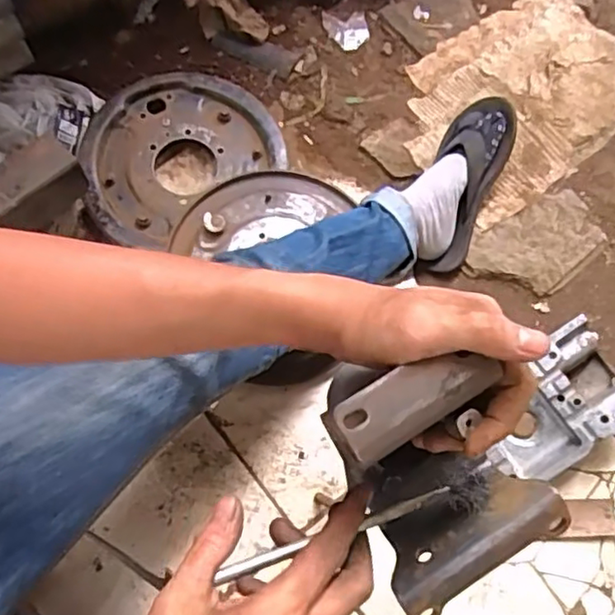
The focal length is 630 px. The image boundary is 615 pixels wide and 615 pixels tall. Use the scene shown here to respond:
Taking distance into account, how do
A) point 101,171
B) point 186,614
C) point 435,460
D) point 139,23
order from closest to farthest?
point 186,614 → point 435,460 → point 101,171 → point 139,23

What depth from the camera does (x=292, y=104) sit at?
102.2cm

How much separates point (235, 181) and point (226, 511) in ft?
2.131

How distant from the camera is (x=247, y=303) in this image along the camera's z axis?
328mm

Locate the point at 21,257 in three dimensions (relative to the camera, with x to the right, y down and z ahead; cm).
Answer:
(-14.3, -2.5, 31.7)

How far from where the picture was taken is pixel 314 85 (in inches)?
40.28

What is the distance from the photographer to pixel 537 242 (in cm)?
92.8

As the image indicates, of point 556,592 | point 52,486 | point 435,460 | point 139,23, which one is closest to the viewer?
point 435,460

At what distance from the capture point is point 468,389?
29.6 cm

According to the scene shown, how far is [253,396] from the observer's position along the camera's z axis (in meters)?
0.840

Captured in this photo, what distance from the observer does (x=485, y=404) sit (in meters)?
0.313

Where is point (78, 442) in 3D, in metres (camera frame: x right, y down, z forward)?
(-0.174, 0.103, 0.482)

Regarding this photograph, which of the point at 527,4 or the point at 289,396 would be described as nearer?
the point at 289,396

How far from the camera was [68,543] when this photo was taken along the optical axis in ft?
1.563

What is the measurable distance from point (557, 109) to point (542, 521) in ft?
2.747

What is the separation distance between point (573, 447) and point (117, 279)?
0.655 m

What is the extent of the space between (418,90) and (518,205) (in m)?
0.252

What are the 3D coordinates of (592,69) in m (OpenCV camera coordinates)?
(0.464, -0.387, 1.036)

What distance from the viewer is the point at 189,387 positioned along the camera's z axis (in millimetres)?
555

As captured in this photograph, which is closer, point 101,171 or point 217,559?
point 217,559

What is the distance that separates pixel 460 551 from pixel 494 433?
0.094 metres

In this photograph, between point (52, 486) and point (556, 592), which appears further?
point (556, 592)

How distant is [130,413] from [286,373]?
13.98 inches
